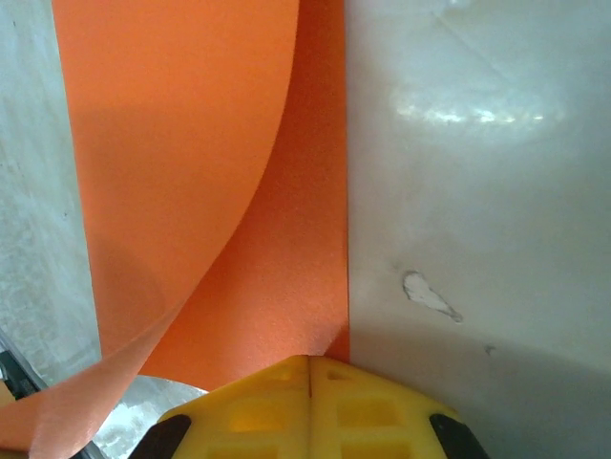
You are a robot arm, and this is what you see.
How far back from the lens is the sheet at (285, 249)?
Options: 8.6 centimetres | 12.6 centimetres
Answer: 8.6 centimetres
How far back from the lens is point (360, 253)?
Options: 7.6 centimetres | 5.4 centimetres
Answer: 7.6 centimetres
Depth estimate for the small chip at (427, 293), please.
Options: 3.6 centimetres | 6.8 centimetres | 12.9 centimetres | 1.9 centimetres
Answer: 6.8 centimetres
